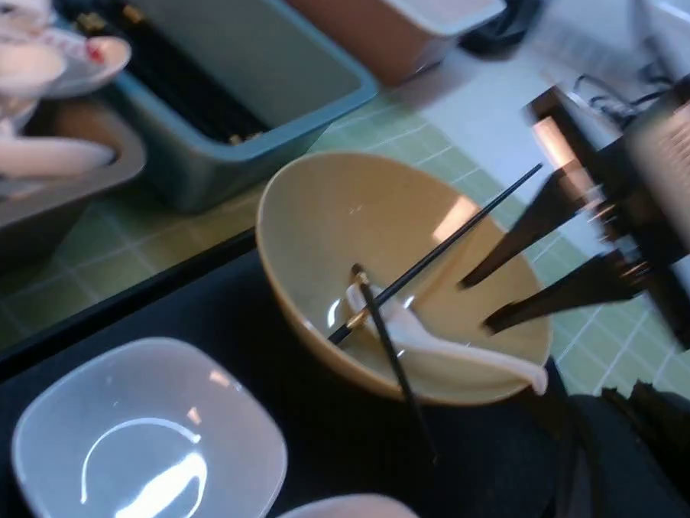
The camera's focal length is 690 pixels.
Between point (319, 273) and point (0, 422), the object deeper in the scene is point (319, 273).
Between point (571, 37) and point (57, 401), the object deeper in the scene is point (571, 37).
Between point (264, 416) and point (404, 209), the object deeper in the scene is point (404, 209).
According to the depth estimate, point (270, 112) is 68.1cm from the camera.
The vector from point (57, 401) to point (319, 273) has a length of 21.7cm.
